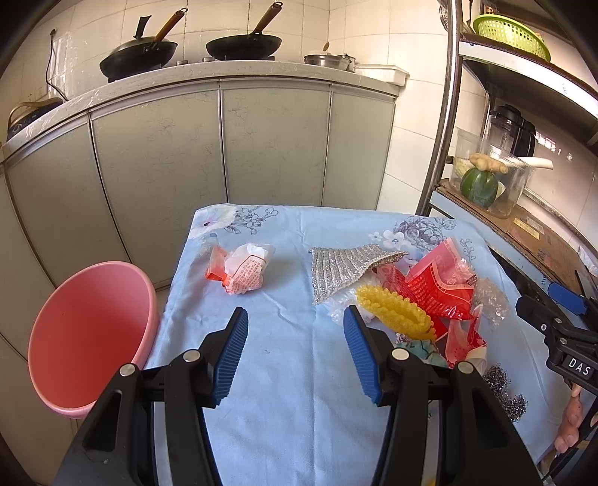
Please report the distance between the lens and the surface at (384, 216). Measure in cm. 36.1
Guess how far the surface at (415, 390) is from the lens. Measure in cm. 5.6
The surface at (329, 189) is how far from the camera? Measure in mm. 944
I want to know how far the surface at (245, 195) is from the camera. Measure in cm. 76.6
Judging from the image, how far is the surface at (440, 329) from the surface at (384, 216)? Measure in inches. 8.7
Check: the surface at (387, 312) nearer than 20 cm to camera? Yep
